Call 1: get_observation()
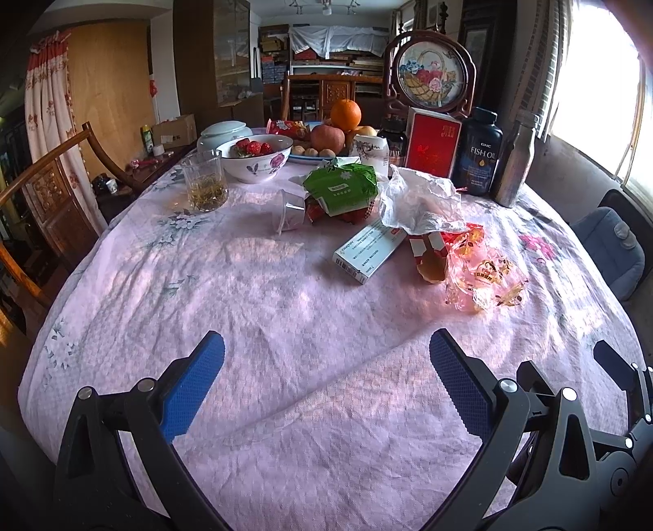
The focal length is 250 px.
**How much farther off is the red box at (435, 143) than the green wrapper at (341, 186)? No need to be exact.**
11 cm

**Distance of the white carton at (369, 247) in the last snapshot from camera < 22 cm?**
No

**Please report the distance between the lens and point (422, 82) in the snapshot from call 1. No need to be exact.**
49 cm

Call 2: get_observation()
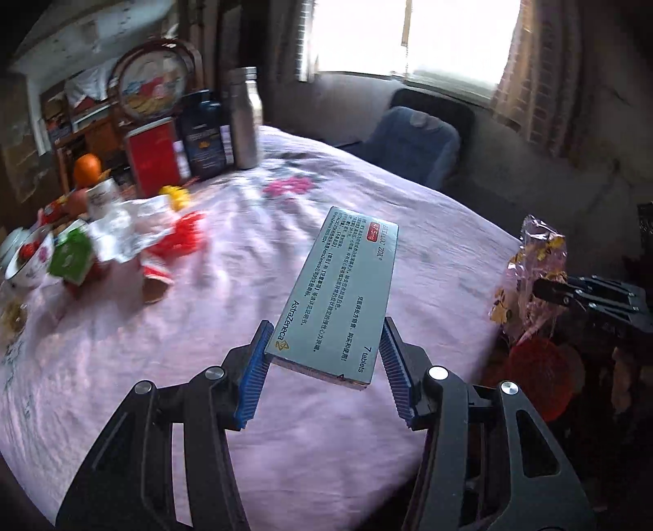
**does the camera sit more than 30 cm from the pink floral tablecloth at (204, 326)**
No

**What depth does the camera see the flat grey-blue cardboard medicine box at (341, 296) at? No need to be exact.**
12 cm

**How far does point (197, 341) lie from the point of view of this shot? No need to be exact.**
21 cm

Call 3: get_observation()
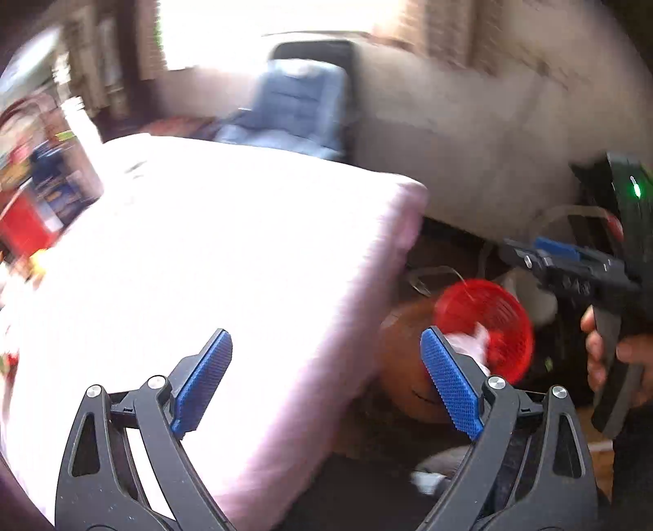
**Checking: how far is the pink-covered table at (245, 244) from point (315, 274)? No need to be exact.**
7 cm

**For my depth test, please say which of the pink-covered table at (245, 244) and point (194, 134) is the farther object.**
Point (194, 134)

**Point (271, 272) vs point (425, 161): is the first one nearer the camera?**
Yes

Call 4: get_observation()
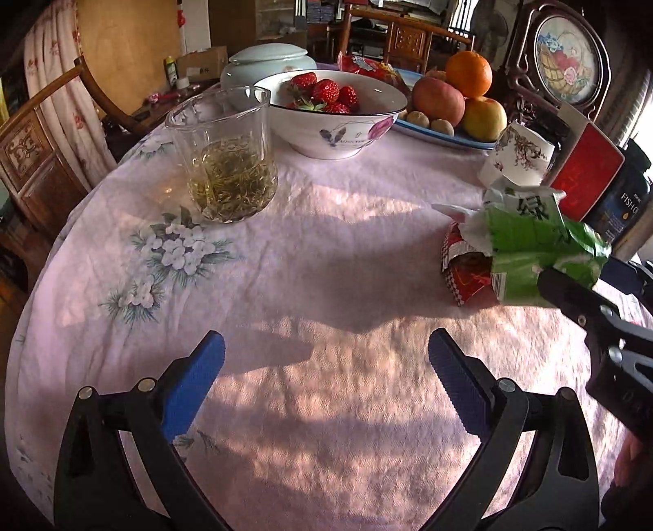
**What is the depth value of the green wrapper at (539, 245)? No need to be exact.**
9 cm

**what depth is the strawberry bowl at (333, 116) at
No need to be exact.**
17 cm

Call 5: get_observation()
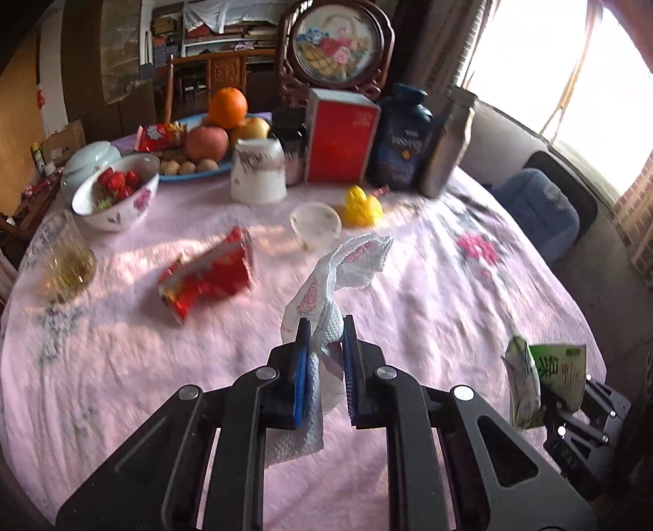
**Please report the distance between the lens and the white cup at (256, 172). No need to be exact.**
30 cm

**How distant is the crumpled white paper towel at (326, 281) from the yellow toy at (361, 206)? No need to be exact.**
21 cm

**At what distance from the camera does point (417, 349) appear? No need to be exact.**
23 cm

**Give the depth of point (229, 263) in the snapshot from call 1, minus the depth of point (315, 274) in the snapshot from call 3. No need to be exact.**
9 cm

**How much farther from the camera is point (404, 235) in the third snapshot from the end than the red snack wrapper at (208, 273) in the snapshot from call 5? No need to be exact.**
7 cm

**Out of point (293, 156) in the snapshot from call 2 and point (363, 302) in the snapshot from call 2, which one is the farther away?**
Point (293, 156) in the snapshot from call 2

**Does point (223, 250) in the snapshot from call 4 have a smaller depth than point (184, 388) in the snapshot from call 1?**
No

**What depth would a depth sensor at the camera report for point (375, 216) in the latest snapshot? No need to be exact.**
33 cm

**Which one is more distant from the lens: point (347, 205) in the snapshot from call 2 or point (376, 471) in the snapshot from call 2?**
Point (347, 205) in the snapshot from call 2

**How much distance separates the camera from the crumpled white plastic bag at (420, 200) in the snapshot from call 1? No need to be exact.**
32 cm

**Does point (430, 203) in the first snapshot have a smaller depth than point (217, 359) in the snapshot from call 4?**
No

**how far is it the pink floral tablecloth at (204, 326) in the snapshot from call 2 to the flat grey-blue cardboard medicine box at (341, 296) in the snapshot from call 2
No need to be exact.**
17 cm

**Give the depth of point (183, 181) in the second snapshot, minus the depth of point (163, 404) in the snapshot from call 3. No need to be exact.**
37 cm

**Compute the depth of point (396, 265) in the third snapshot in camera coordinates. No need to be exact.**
26 cm

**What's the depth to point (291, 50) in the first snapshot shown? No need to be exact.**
346 cm

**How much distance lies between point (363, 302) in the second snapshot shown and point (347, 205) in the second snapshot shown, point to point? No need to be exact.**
27 cm

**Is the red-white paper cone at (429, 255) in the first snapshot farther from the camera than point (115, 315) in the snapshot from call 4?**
Yes

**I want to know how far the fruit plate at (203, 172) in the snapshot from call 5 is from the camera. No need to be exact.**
35 cm

